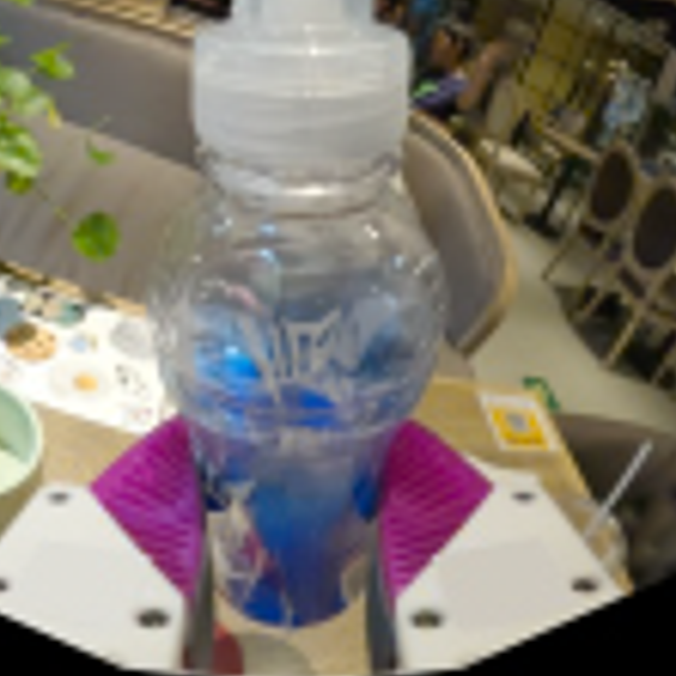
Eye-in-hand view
* **bottle position in the image:** (295,289)
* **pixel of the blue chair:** Can't see any blue chair
